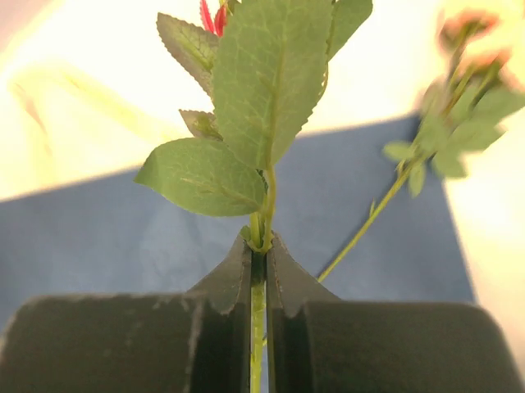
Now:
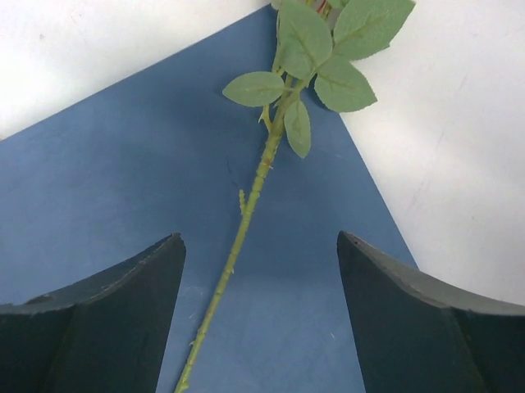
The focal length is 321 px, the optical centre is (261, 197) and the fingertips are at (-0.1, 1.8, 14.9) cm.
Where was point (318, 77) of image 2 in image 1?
[436, 155]
